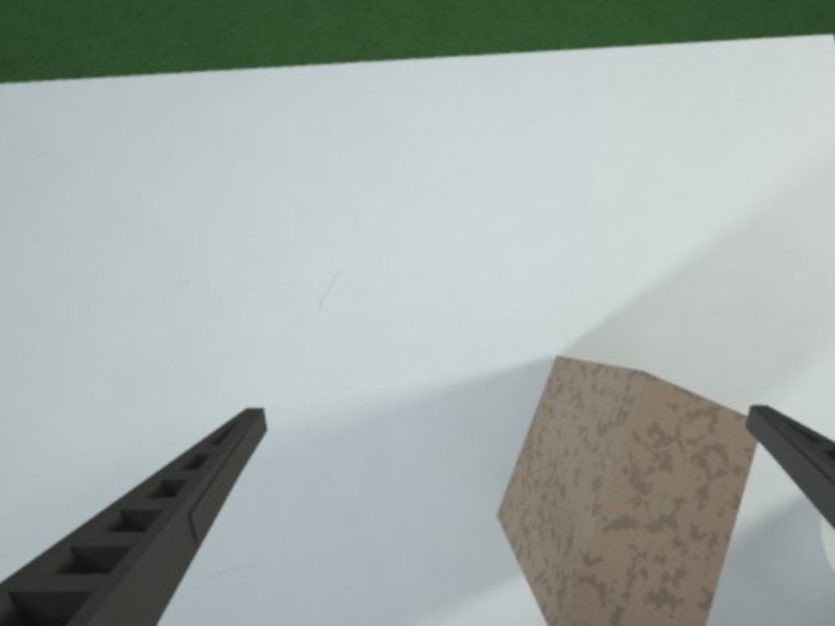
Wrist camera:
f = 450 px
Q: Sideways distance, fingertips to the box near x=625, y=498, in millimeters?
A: 41mm right.
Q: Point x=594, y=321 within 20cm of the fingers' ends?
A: Yes.
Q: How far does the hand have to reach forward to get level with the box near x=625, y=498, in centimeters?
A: 3.3cm.
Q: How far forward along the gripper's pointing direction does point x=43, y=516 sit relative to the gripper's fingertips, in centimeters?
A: 7.9cm.
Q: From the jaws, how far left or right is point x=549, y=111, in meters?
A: 0.041m right.
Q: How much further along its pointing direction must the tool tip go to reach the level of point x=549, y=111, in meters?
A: 0.184m.
